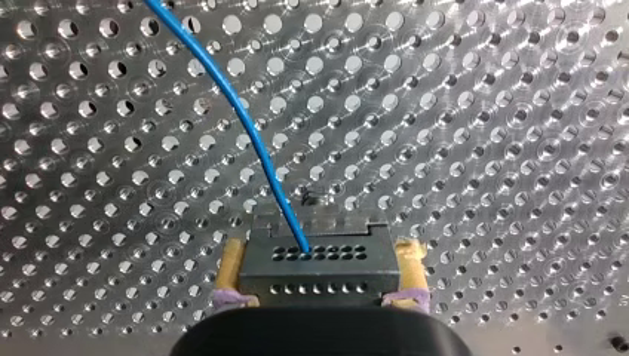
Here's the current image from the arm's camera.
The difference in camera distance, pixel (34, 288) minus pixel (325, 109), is 1.8 inches.
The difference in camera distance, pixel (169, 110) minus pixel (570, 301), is -2.4 inches.
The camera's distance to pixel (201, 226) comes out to 10.5 inches.
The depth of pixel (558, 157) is 10.0 inches.
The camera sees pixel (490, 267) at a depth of 11.3 inches.
